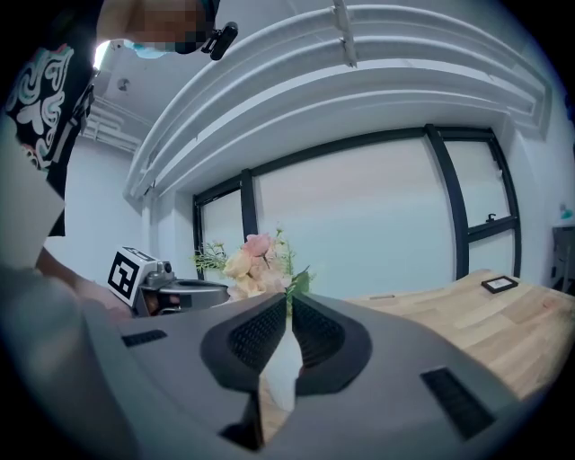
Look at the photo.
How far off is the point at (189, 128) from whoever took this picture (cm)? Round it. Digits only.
78
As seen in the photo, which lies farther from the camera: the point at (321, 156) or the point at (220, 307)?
point at (321, 156)
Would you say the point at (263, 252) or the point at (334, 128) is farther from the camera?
point at (334, 128)
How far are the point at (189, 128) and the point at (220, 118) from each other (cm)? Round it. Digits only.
27
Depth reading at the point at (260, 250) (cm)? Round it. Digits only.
18
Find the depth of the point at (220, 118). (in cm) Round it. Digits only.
80
